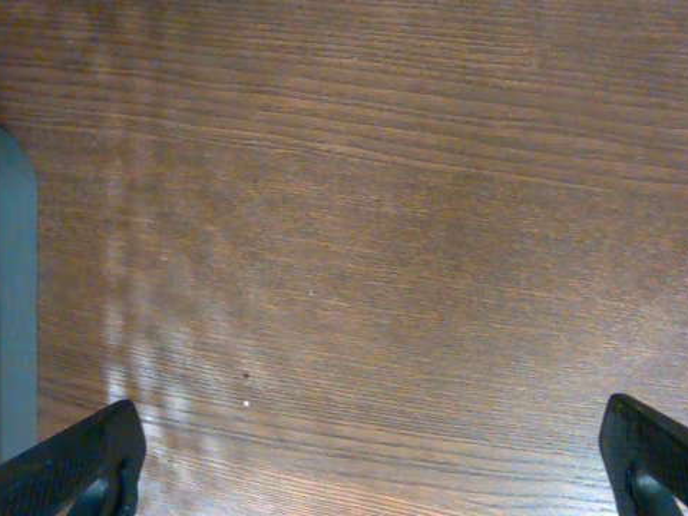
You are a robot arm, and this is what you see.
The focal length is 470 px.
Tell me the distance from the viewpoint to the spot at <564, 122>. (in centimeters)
approx. 20.9 cm
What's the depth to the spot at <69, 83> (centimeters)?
approx. 26.3 cm
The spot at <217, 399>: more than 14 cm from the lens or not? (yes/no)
yes
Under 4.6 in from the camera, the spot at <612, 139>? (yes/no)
no
